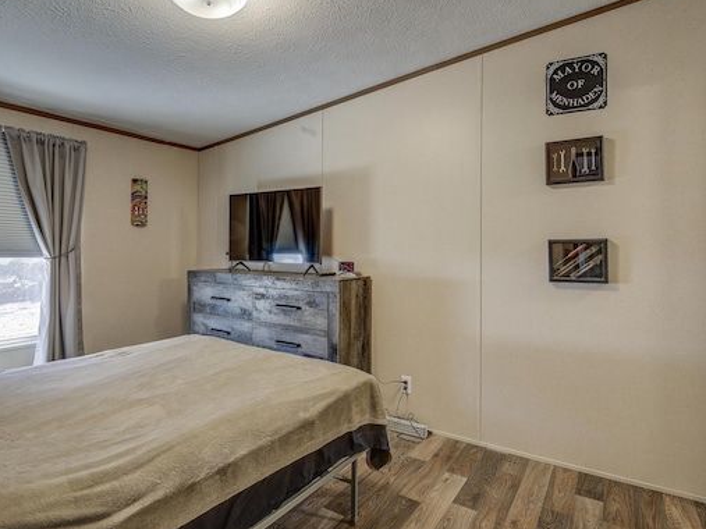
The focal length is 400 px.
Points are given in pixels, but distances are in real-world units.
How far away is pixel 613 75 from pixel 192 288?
3679mm

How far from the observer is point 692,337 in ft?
6.86

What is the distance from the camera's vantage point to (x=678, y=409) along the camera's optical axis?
6.97 ft

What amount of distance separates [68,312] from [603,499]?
4.06 meters

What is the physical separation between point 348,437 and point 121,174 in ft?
11.5

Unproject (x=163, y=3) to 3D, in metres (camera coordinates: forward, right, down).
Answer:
(2.02, -0.96, -1.33)

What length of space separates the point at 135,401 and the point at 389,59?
250 centimetres

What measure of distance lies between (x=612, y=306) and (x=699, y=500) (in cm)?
104

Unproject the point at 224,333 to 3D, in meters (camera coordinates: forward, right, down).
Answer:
(3.62, -1.15, 0.62)

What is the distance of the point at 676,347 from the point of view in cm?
213

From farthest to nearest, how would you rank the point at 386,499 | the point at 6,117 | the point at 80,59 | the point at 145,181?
the point at 145,181 → the point at 6,117 → the point at 80,59 → the point at 386,499

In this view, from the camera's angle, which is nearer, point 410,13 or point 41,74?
point 410,13

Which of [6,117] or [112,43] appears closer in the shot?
[112,43]

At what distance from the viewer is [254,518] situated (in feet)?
4.43

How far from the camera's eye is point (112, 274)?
3857mm

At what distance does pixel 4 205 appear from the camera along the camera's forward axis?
321 centimetres

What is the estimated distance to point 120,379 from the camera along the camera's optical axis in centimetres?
180

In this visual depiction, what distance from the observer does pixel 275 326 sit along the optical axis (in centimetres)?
325

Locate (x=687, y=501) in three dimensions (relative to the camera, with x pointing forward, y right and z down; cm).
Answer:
(208, 172, 122)

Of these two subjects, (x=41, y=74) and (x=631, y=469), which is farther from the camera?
(x=41, y=74)

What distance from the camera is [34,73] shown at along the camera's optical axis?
2.69m

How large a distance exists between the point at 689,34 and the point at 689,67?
0.17m

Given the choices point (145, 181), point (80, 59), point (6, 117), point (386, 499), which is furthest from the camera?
point (145, 181)
